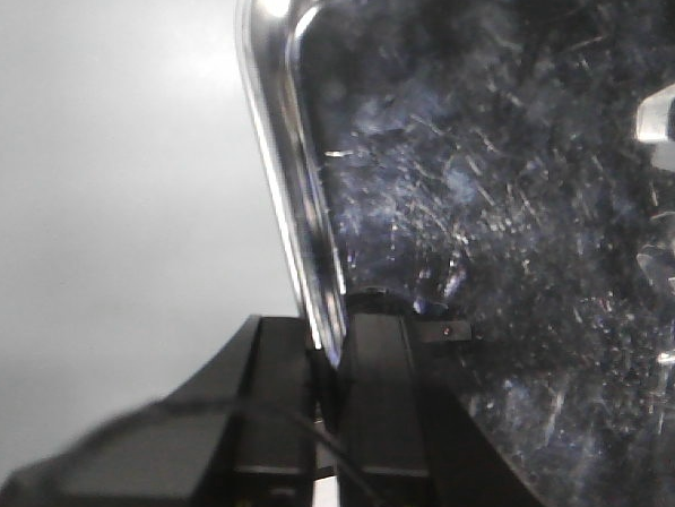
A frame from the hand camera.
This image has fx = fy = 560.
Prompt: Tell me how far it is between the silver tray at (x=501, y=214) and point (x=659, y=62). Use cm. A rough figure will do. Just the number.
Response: 6

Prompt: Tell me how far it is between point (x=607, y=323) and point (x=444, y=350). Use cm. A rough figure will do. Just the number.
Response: 5

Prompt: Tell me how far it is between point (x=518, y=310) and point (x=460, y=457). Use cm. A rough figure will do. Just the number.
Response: 11

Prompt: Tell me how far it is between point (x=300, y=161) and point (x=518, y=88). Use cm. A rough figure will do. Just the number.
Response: 7

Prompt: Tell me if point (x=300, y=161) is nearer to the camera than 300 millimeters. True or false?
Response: true

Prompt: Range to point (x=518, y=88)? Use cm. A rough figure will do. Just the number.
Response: 17

